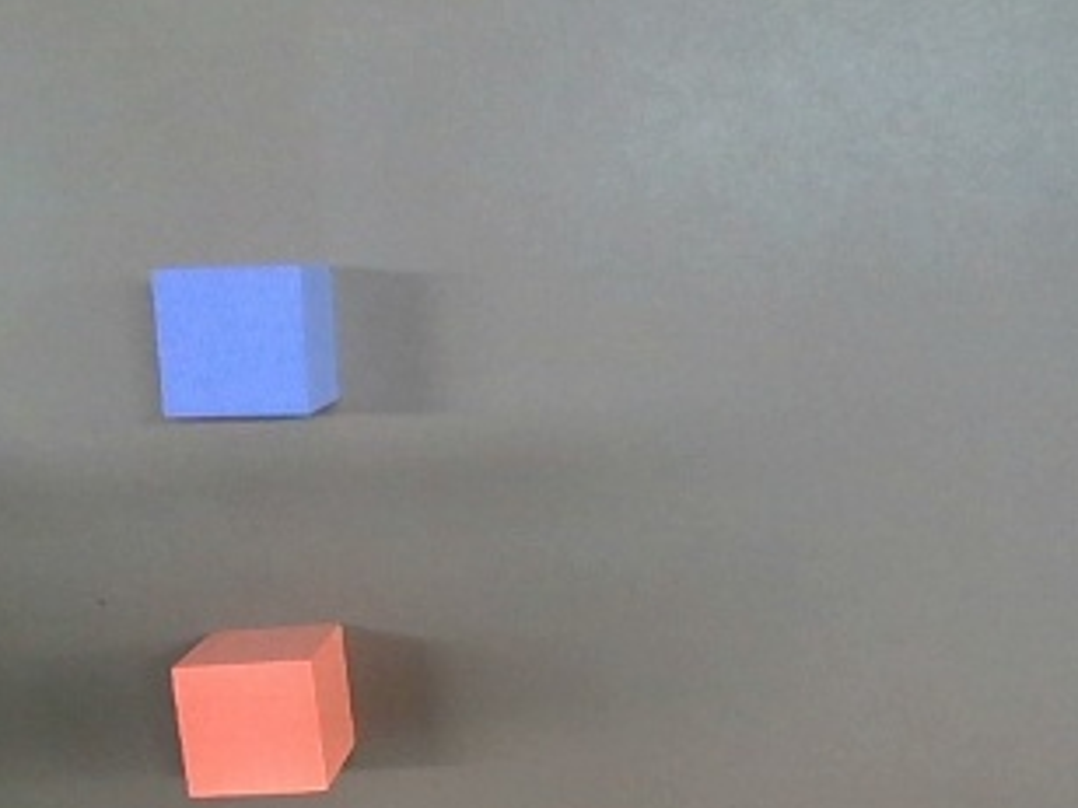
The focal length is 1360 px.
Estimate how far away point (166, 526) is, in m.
0.63
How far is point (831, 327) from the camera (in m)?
0.60
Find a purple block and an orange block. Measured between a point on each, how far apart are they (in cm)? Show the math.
Purple block: at (239, 341), depth ~ 54.4 cm
Orange block: at (264, 711), depth ~ 58.3 cm
Gap in the image plane ~ 15.4 cm
Depth gap = 58.3 - 54.4 = 3.9 cm
Total distance = sqrt(gap in the image plane**2 + depth gap**2) = sqrt(15.4**2 + 3.9**2) = 15.9 cm
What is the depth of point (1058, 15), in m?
0.57
